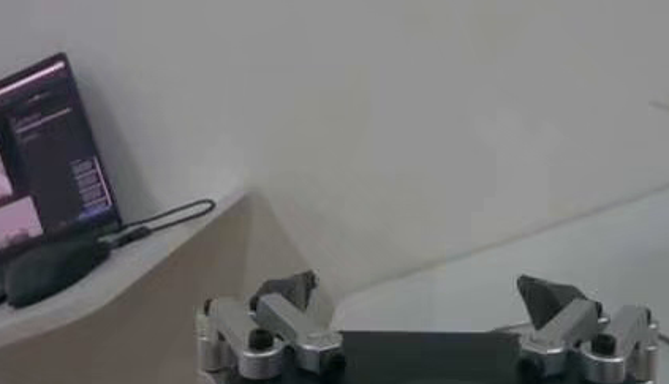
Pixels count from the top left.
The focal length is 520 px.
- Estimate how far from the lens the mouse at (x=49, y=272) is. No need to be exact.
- 52 centimeters
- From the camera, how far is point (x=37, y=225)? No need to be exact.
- 81 centimeters
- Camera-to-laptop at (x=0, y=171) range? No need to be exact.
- 82 centimeters
